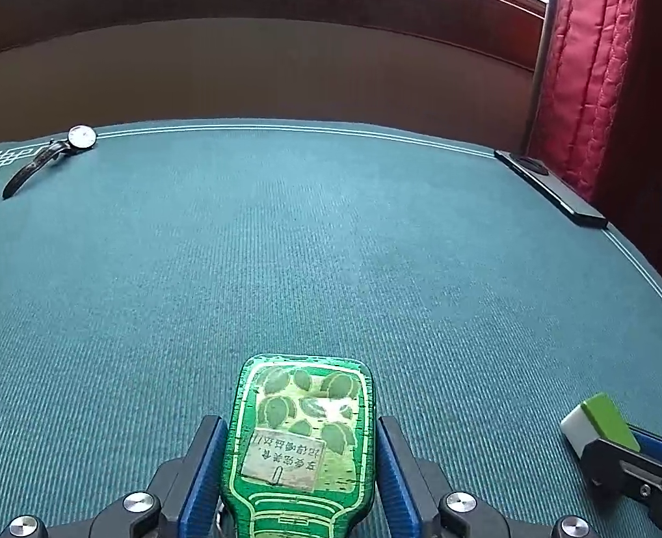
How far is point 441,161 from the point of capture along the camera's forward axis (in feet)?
1.370

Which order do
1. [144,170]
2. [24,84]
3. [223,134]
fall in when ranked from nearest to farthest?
[144,170]
[223,134]
[24,84]

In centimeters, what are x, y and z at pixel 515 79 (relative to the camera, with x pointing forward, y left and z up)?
(61.8, -33.9, 35.4)

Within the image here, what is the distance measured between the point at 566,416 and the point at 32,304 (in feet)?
0.933

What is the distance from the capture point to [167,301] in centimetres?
19.2

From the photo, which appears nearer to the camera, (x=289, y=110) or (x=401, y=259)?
(x=401, y=259)

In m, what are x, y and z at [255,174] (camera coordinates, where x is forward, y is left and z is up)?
(0.316, 0.060, 0.078)

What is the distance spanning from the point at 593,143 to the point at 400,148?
29.0 cm

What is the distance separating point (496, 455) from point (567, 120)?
54.1cm

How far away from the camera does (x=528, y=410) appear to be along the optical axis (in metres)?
0.172

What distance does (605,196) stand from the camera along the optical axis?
45.9cm

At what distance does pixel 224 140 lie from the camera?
0.370m

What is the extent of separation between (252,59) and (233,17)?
0.249ft

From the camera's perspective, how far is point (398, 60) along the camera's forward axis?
579 mm

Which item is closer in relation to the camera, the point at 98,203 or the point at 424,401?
the point at 424,401

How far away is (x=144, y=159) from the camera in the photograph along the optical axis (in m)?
0.323

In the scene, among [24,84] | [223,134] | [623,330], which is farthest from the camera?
[24,84]

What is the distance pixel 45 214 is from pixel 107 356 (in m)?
0.163

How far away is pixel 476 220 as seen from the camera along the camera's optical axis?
318 millimetres

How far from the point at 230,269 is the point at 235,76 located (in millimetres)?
454

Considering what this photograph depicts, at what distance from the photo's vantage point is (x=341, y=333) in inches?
7.60

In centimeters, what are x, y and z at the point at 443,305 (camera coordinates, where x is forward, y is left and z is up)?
(22.3, -6.5, -2.0)

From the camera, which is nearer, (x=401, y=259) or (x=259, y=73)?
(x=401, y=259)
